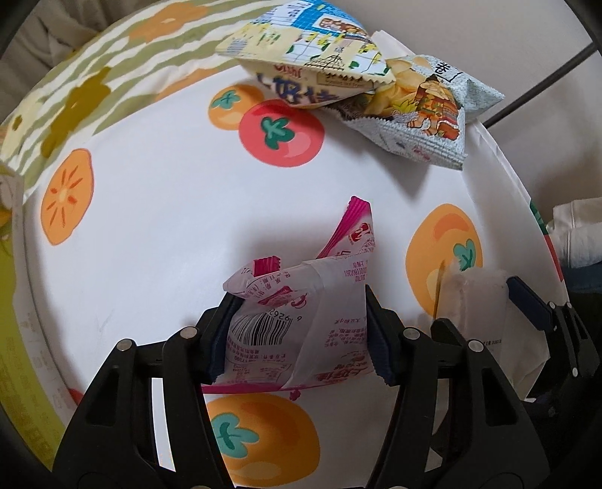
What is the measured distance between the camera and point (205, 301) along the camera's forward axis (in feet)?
0.38

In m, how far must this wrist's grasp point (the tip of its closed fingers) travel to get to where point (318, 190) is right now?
0.06

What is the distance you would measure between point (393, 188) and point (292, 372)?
0.13 meters

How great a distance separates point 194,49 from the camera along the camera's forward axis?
0.39 metres

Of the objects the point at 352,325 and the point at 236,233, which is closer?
the point at 352,325

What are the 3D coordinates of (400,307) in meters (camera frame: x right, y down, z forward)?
(0.062, 0.048, 0.130)

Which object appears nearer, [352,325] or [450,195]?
[352,325]

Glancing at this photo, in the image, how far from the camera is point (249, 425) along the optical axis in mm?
99

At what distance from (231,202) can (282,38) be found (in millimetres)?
101

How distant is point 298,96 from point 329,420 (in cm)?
20.0

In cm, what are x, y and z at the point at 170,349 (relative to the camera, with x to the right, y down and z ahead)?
(-4.4, 4.0, 6.2)

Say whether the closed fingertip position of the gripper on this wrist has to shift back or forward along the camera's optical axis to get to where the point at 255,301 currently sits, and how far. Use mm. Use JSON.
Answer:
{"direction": "back", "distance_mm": 46}

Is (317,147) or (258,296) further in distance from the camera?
(317,147)

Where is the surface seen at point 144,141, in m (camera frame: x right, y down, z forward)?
(-0.113, -0.065, 0.132)

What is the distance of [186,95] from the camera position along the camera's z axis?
0.478 ft

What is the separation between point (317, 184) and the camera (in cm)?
14.0

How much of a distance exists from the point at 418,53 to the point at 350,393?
825mm

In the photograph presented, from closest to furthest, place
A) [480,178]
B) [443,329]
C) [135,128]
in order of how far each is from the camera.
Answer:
[443,329] → [135,128] → [480,178]

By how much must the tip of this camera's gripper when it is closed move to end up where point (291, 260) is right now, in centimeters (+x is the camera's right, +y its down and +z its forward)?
(-0.5, -1.9, -0.4)

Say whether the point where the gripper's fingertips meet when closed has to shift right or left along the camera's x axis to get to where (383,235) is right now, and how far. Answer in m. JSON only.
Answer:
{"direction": "right", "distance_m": 0.053}

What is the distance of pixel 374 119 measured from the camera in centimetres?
12.0

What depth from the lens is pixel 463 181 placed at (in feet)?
0.53

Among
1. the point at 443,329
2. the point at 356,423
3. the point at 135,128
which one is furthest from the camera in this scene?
the point at 135,128

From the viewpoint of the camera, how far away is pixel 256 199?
13.3 cm

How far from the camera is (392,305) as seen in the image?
0.427 ft

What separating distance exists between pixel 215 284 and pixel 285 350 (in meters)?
0.06

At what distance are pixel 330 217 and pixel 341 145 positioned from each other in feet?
0.18
